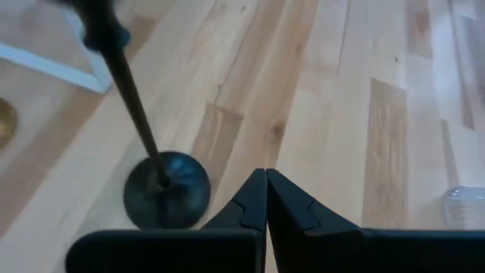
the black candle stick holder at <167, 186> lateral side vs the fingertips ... left
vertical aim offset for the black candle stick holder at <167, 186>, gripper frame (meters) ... down 0.042
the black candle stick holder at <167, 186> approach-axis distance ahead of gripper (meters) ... 0.065
